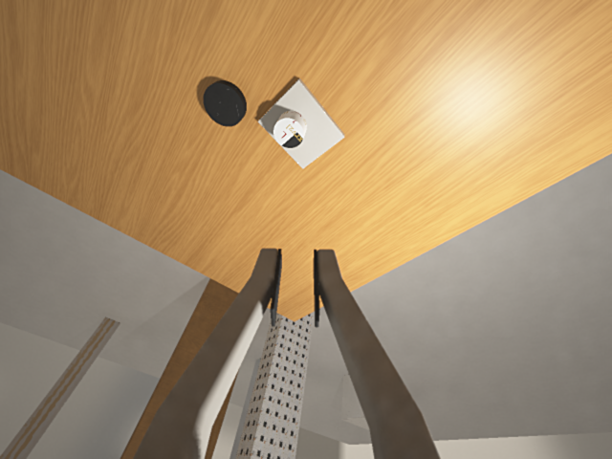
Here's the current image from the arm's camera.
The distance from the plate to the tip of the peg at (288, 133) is 0.028 m.
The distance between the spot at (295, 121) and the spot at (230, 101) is 0.095 m.
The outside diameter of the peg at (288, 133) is 0.040 m.
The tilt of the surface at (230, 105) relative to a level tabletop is 0°.
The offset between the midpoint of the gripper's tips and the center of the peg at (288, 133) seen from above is 0.062 m.
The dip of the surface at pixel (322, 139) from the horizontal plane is 0°.
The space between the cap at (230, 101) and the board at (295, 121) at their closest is 0.020 m.
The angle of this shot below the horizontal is 47°.
